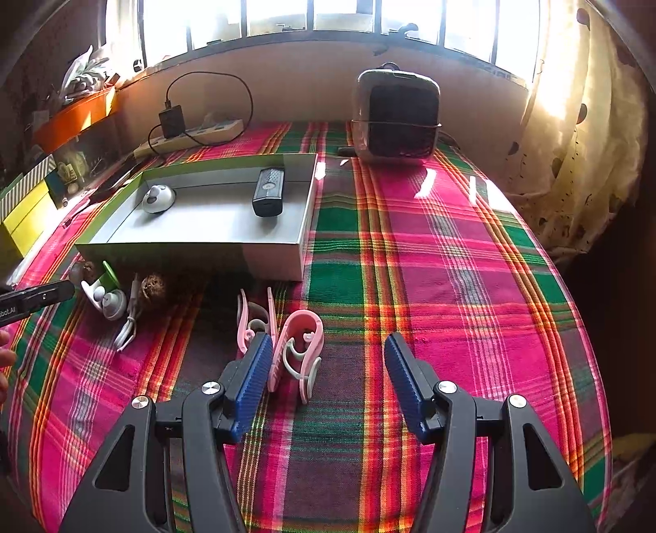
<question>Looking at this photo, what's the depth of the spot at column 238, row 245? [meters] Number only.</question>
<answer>0.151</answer>
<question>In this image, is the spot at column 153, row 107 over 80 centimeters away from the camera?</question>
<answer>no</answer>
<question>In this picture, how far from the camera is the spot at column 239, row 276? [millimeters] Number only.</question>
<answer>172</answer>
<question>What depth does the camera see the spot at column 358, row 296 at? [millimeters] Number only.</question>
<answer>169</answer>
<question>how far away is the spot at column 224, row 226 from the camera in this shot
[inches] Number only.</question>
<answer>8.6</answer>
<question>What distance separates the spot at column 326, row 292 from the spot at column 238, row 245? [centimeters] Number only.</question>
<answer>6.6</answer>
